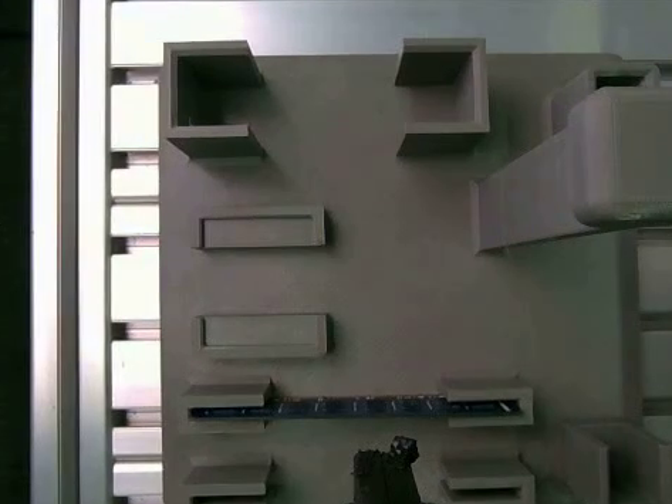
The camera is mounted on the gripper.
Tell me how far into the scene the spot at pixel 313,307 sits, measured from the camera. Report lengths in inches. Answer: 10.0 inches.
I want to know how far the spot at pixel 644,47 is from the camera. Report lengths in inches. Answer: 10.4 inches.
Is the spot at pixel 560,386 nearer than 4 inches to the camera or not? Reply YES or NO. Answer: NO.
What distance is the ram @ 358,405 from the camera at? Report lengths in inches. Answer: 9.3 inches.
